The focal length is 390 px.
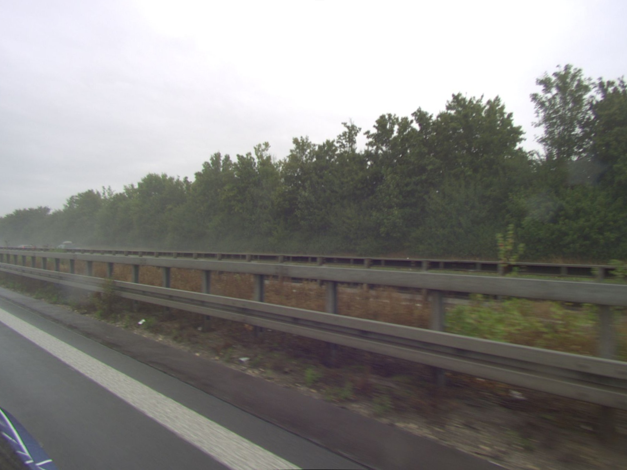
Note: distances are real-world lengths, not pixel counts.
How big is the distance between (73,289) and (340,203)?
28746 mm

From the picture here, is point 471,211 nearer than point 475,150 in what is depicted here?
Yes

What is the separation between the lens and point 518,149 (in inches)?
1275

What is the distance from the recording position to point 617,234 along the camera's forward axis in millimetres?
21984

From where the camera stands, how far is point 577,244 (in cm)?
2306

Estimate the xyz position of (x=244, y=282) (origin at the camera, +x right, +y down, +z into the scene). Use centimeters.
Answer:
(-149, 100, 853)

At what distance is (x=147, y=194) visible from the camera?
66399 millimetres

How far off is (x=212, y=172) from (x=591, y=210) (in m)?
47.5

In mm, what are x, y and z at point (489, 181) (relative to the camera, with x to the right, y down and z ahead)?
(13229, -3948, 29066)

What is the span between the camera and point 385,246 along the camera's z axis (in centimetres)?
3286

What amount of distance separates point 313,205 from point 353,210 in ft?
16.6

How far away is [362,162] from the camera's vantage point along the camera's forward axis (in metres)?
36.5

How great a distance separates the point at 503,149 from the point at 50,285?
30636 millimetres

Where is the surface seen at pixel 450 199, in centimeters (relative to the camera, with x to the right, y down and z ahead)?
(1034, -260, 2927)

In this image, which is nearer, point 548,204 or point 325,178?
point 548,204

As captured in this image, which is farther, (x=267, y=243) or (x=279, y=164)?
(x=279, y=164)

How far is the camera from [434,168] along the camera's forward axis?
29995 millimetres

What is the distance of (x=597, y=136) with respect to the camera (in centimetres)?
2396

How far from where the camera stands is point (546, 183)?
2513 cm

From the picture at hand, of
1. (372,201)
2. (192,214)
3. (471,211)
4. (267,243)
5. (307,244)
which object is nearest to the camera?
(471,211)

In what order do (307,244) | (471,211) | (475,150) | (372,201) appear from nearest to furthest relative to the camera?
1. (471,211)
2. (475,150)
3. (372,201)
4. (307,244)

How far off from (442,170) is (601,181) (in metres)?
10.6

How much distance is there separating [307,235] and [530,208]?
2081 cm
